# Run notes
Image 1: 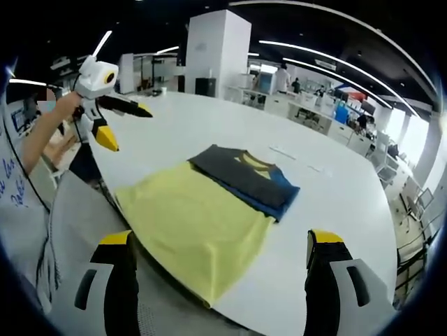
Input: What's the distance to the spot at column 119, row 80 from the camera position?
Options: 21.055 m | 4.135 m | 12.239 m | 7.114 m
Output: 4.135 m
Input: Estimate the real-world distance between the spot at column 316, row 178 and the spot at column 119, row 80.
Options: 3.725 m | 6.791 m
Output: 6.791 m
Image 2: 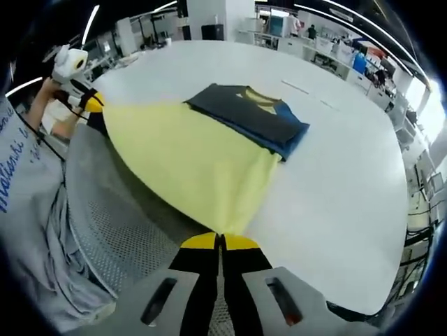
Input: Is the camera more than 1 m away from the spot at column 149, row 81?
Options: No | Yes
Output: No
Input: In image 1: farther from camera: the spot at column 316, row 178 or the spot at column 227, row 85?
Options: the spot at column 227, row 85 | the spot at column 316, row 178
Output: the spot at column 227, row 85
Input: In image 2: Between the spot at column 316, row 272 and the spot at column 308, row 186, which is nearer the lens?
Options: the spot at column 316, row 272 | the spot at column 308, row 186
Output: the spot at column 316, row 272
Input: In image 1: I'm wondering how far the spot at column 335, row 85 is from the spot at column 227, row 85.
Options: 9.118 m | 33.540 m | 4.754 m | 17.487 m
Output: 4.754 m
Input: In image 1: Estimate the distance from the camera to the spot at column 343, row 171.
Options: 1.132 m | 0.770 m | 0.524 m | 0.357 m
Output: 0.524 m
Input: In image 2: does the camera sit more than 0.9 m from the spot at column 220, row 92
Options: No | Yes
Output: No
